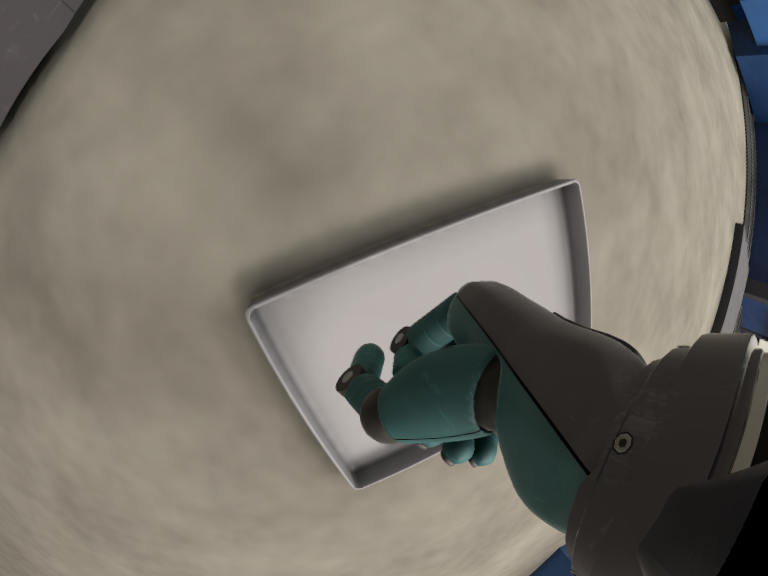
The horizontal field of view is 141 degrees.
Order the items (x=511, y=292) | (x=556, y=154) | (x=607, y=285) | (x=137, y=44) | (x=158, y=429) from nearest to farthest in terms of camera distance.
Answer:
(x=511, y=292) < (x=137, y=44) < (x=158, y=429) < (x=556, y=154) < (x=607, y=285)

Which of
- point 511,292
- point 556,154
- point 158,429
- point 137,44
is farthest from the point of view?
point 556,154

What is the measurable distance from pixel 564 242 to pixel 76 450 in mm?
677

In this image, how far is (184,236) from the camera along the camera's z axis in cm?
22.0

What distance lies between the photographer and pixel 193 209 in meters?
0.218

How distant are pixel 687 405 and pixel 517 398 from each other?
0.038 m

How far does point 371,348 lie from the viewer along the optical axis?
0.156 metres

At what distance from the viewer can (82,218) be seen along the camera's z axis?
18.1cm

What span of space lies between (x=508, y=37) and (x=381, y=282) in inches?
12.50

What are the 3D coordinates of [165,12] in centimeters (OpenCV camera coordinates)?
(-20.2, -25.5, 15.3)

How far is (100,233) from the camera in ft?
0.629

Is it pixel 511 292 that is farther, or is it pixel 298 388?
pixel 298 388

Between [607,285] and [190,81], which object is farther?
[607,285]

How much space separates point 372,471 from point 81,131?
0.467m

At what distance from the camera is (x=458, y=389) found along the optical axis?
0.078 metres

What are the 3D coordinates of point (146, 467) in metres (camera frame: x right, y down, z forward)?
(-0.284, 0.214, 0.251)

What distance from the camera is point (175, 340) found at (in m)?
0.237

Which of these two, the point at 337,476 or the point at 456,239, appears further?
the point at 337,476

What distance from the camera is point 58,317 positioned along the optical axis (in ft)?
0.617

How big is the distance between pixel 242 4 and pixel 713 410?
0.358 meters

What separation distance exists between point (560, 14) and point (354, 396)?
0.517m

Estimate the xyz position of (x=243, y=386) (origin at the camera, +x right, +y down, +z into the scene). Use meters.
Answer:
(-0.134, 0.094, 0.267)

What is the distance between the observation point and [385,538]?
39.3 centimetres
